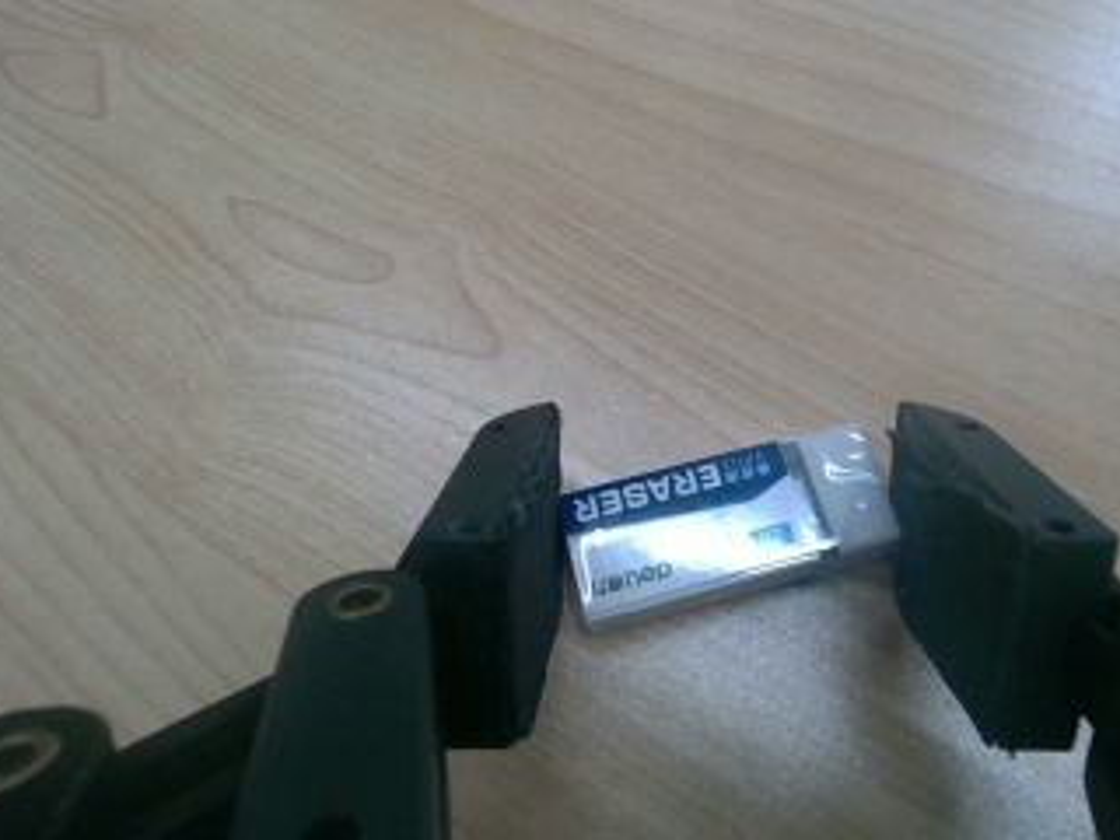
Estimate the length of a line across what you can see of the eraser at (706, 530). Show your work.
True span: about 3.8 cm
Edge pixels: (572, 565), (881, 485)
Span in the image = sqrt((881 - 572)^2 + (565 - 485)^2) = 319 px
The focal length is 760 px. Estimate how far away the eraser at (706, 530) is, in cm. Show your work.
Distance from the camera = focal length * true span / span in the image = 760 * 3.8 / 319 = 9.1 cm
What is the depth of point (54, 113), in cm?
14.9
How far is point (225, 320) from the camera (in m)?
0.13
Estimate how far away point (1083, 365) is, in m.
0.12
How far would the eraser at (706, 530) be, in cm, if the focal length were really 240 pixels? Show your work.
Distance from the camera = focal length * true span / span in the image = 240 * 3.8 / 319 = 2.9 cm
